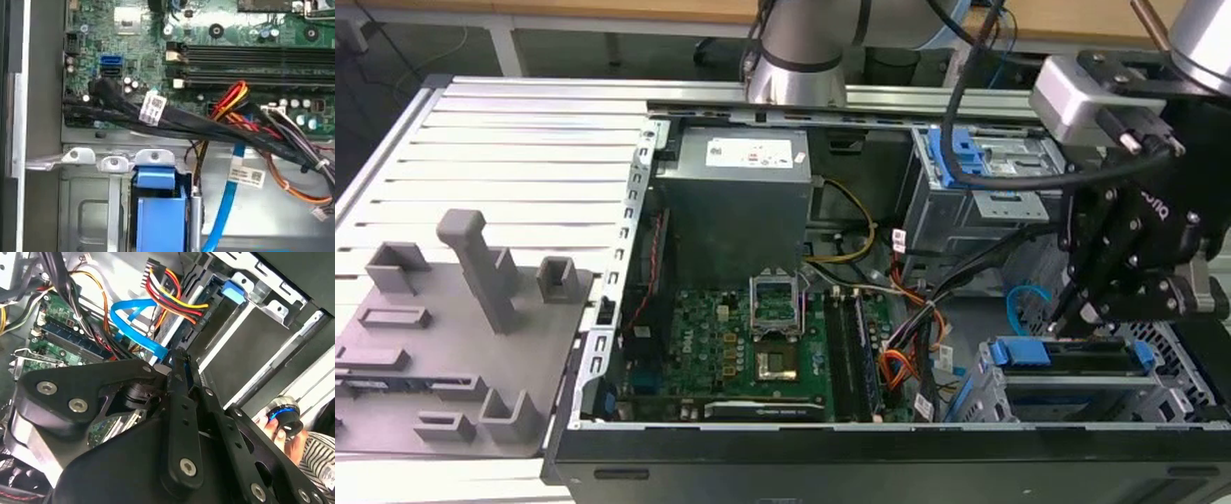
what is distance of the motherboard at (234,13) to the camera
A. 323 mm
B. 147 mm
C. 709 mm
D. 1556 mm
A
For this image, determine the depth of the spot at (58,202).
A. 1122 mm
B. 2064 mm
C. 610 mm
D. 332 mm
D
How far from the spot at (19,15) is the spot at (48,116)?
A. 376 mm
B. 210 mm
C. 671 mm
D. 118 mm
D
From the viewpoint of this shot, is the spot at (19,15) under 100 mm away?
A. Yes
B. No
B
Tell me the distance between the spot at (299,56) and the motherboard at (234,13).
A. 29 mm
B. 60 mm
B
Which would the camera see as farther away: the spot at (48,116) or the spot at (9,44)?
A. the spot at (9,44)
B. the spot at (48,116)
B
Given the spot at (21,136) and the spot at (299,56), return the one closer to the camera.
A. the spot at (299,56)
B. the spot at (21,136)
B
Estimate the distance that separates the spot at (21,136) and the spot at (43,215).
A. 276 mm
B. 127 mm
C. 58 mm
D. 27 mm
B
